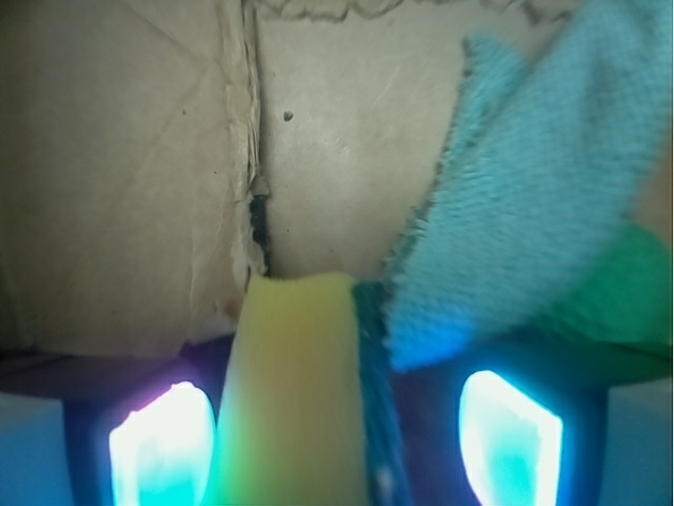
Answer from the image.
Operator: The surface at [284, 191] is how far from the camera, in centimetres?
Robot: It's 10.1 cm away.
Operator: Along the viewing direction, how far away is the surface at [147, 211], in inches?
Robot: Maybe 4.1 in.
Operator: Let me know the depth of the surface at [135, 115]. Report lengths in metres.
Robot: The camera is 0.101 m from the surface at [135, 115].
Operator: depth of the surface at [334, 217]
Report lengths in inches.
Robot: Somewhere near 3.9 in.
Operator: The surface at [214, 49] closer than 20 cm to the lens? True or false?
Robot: true
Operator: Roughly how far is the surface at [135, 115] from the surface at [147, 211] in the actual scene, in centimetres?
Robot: Roughly 2.9 cm.
